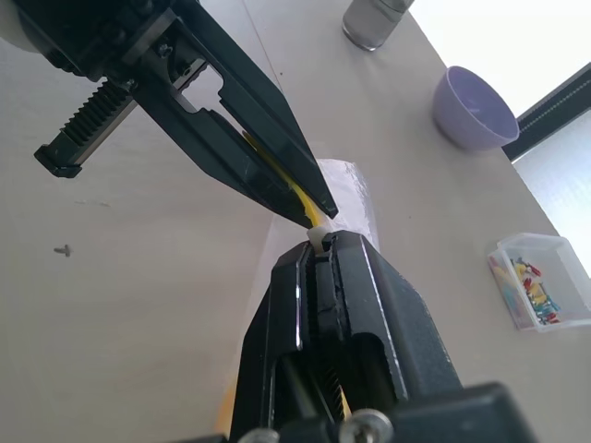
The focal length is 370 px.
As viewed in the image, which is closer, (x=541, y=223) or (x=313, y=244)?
(x=313, y=244)

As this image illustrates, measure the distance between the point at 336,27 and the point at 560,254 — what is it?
16.90 inches

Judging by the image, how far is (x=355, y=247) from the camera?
0.253 feet

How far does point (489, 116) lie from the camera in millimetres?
558

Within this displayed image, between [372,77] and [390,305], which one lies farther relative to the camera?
[372,77]

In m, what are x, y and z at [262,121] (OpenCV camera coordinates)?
(-0.009, -0.030, 0.112)

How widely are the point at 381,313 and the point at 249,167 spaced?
0.215ft

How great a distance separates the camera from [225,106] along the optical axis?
11.3cm

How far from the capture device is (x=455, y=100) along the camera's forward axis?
1.627 feet

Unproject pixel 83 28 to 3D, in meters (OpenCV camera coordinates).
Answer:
(-0.057, -0.052, 0.098)

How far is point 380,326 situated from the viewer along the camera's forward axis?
6.1cm

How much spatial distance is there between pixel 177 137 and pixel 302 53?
37.2cm

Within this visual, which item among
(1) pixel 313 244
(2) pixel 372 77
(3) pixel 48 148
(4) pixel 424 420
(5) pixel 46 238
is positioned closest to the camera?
(4) pixel 424 420

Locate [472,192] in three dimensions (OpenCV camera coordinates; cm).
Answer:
(24.3, -3.6, 48.9)

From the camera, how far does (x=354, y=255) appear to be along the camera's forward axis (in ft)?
0.245

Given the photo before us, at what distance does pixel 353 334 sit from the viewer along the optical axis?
6.1 cm

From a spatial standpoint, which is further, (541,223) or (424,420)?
(541,223)

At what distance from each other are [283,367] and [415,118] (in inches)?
20.48

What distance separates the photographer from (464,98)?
1.867 feet

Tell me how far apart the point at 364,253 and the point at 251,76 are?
0.069 metres

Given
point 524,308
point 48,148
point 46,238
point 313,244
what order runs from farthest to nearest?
1. point 524,308
2. point 46,238
3. point 48,148
4. point 313,244

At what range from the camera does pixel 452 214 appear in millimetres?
437

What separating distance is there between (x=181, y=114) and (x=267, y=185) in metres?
0.035
